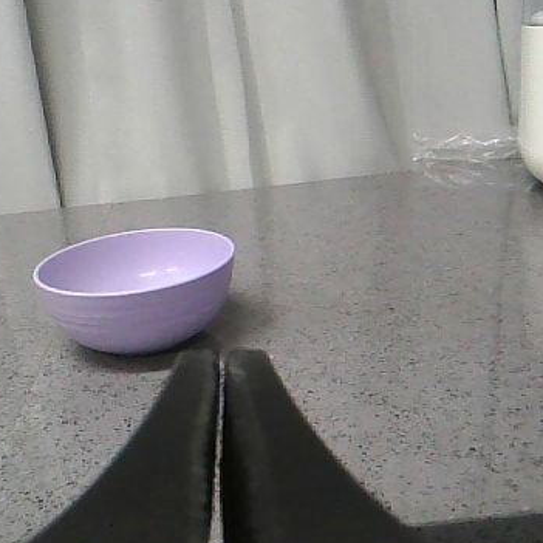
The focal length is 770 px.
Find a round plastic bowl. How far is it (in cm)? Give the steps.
Pixel: (136, 294)
Endpoints: (47, 307), (229, 277)
Size in the image = sqrt((229 - 47)^2 + (307 - 277)^2) = 184 px
Real size: about 11.4 cm
Distance = focal length * real size / size in the image = 770 * 11.4 / 184 = 47.7 cm
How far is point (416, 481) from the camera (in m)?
0.345
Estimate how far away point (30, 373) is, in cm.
49.5
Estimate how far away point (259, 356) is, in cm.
11.3
